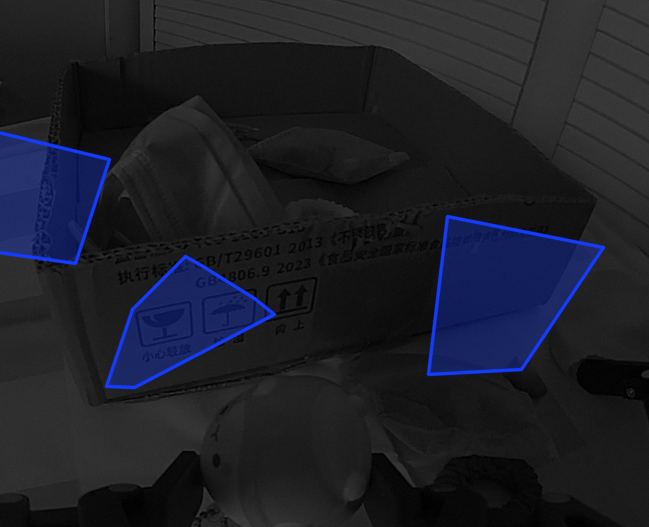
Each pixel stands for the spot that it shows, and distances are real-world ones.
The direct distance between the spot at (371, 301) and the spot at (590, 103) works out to 0.358 meters.
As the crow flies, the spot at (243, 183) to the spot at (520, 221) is 0.122 meters.
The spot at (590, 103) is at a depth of 0.433 meters.
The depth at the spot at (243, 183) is 0.218 meters.
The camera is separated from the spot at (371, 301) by 0.219 meters.
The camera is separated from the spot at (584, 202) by 0.236 meters.
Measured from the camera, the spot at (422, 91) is 0.374 meters away.
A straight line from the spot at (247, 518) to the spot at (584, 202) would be 0.212 meters long.
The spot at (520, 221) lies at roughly 0.224 meters from the camera.
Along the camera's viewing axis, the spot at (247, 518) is 0.118 meters out.
